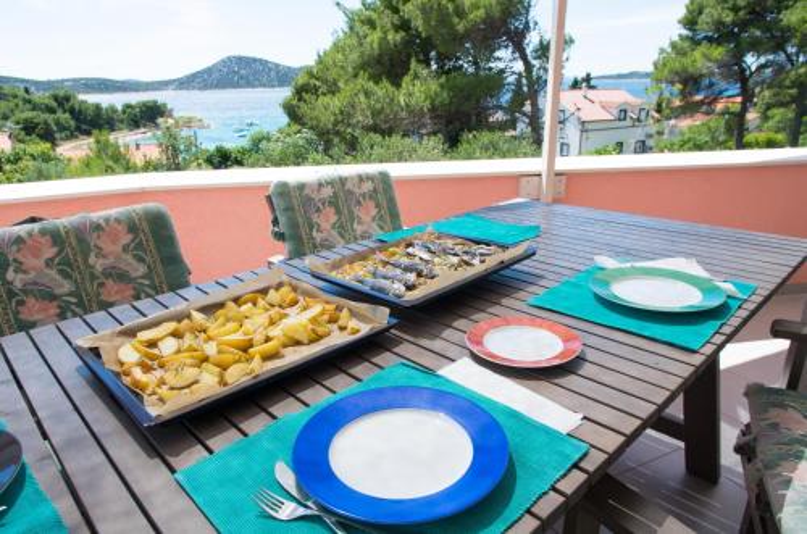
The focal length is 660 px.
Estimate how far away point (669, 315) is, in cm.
125.4
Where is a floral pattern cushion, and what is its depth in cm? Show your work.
Pixel: (333, 212)
Edge pixels: (273, 221), (396, 200)
Size in the image = √((396 − 273)² + (221 − 200)²) = 125 px
Actual size ≈ 37.5 cm
Distance = focal length × actual size ÷ size in the image = 660 × 37.5 ÷ 125 = 198.0 cm
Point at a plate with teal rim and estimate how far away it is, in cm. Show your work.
Pixel: (657, 289)
Edge pixels: (589, 281), (725, 297)
Size in the image = √((725 − 589)² + (297 − 281)²) = 137 px
Actual size ≈ 27.7 cm
Distance = focal length × actual size ÷ size in the image = 660 × 27.7 ÷ 137 = 133.4 cm
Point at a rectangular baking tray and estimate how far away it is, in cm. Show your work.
Pixel: (220, 397)
Edge pixels: (110, 394), (394, 323)
Size in the image = √((394 − 110)² + (394 − 323)²) = 293 px
Actual size ≈ 42.6 cm
Distance = focal length × actual size ÷ size in the image = 660 × 42.6 ÷ 293 = 96.0 cm
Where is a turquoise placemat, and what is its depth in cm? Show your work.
Pixel: (639, 318)
Edge pixels: (530, 299), (725, 321)
Size in the image = √((725 − 530)² + (321 − 299)²) = 196 px
Actual size ≈ 36.6 cm
Distance = focal length × actual size ÷ size in the image = 660 × 36.6 ÷ 196 = 123.2 cm
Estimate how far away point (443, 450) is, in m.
0.868
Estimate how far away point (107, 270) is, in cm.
154.2
